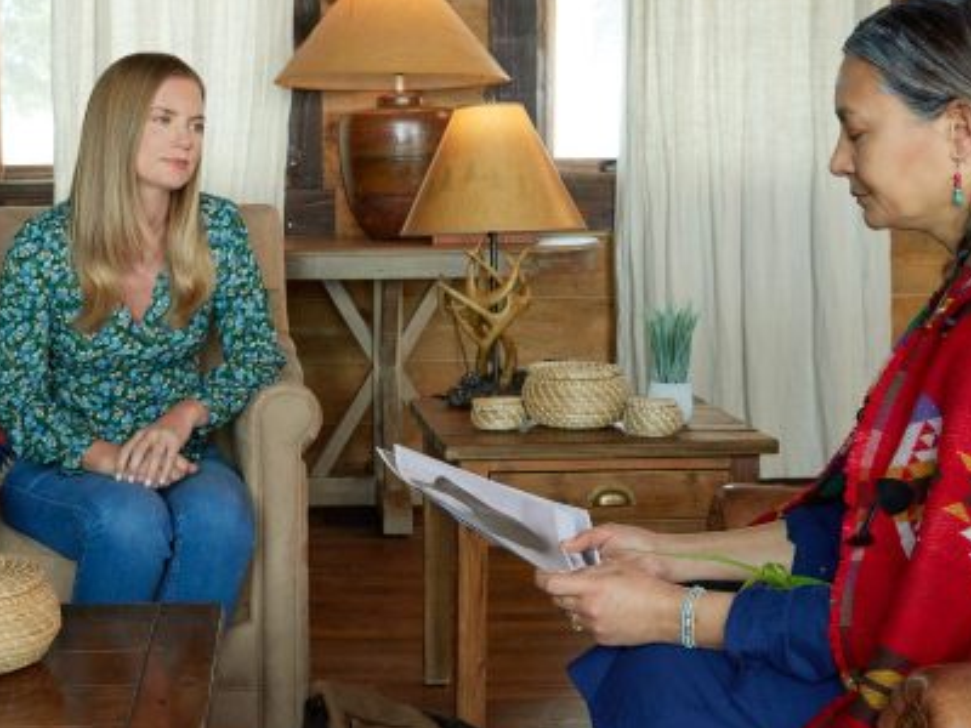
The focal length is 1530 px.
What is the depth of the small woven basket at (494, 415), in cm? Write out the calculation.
Edges: (469, 413), (526, 413)
Real size ≈ 8.7 cm
Size in pixels = 526 - 469 = 57 px
Distance = focal length * real size / size in pixels = 1530 * 8.7 / 57 = 233.5 cm
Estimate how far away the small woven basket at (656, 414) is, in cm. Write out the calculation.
Edges: (621, 416), (685, 421)
Real size ≈ 9.5 cm
Size in pixels = sqrt((685 - 621)^2 + (421 - 416)^2) = 64 px
Distance = focal length * real size / size in pixels = 1530 * 9.5 / 64 = 227.1 cm
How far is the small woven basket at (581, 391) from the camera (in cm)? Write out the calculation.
Edges: (520, 394), (628, 394)
Real size ≈ 16.4 cm
Size in pixels = 628 - 520 = 108 px
Distance = focal length * real size / size in pixels = 1530 * 16.4 / 108 = 232.3 cm
